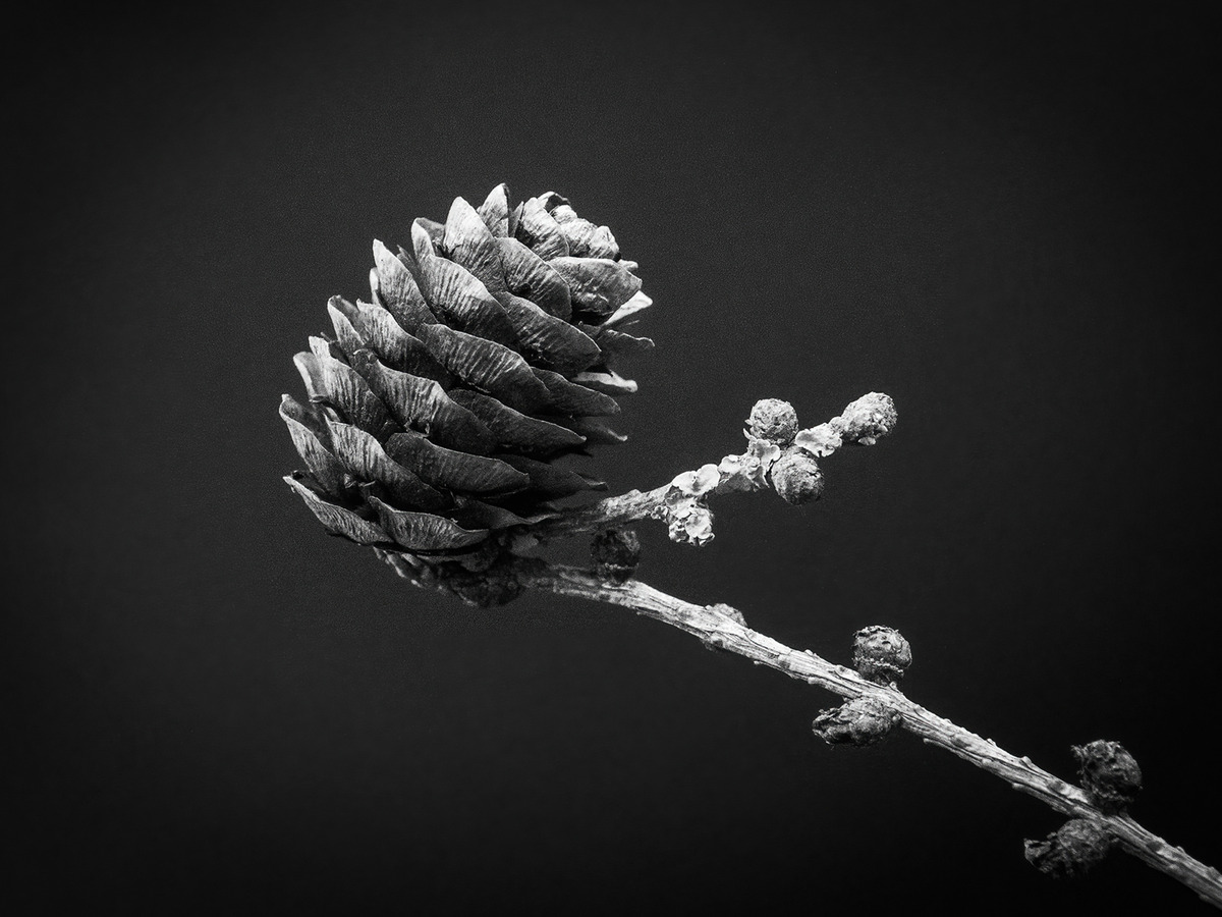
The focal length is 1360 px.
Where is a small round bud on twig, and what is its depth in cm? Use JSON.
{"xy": [1069, 849], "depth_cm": 9.6}
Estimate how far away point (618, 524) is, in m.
0.11
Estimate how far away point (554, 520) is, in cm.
10.5
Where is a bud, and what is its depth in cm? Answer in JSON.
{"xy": [855, 722], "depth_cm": 9.9}
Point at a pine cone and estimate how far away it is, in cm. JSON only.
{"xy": [466, 379], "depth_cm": 9.9}
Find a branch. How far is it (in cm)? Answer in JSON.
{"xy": [738, 472], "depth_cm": 10.3}
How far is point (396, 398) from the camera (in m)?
0.10
